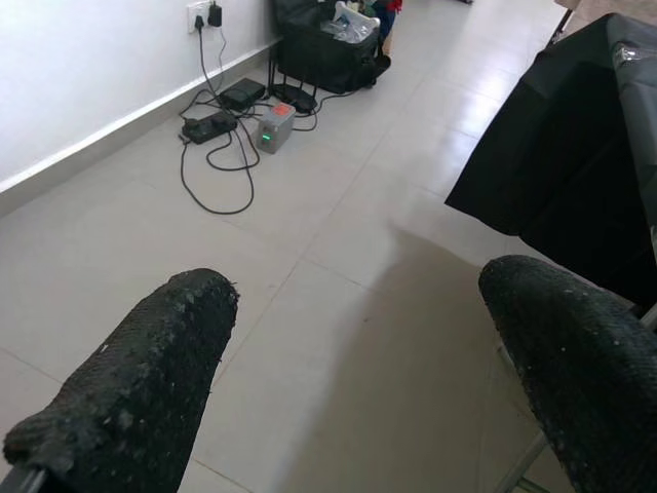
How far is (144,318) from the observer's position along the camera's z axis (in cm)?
7.2

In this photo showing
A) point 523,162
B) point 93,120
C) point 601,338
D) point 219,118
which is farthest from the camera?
point 219,118

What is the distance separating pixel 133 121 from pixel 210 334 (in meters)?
1.29

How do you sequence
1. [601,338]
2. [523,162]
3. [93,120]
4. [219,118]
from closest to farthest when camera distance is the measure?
1. [601,338]
2. [523,162]
3. [93,120]
4. [219,118]

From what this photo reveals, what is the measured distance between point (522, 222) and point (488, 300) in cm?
87.8

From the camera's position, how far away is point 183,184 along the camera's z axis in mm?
1153

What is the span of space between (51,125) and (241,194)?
0.47m

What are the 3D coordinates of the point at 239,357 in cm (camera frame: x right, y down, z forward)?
(-18.7, 23.8, 86.2)

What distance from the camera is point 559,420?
0.07 m

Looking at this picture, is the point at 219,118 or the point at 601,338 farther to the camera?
the point at 219,118

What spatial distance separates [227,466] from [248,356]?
206 millimetres

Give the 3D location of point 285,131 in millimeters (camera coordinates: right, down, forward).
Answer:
(-143, -357, 1348)

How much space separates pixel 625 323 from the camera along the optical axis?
0.07 m

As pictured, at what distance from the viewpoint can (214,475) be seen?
2.400ft

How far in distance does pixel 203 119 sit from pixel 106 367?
54.23 inches

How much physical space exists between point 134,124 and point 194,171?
22.2cm

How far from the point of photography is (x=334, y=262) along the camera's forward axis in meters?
1.08

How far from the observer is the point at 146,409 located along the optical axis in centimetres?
6.0

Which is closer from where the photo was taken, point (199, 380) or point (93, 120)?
point (199, 380)

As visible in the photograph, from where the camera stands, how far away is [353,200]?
1262 mm

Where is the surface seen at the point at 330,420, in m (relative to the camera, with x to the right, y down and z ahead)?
(0.000, 0.351, 0.824)

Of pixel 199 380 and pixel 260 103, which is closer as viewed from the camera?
pixel 199 380

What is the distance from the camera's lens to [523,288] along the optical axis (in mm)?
87
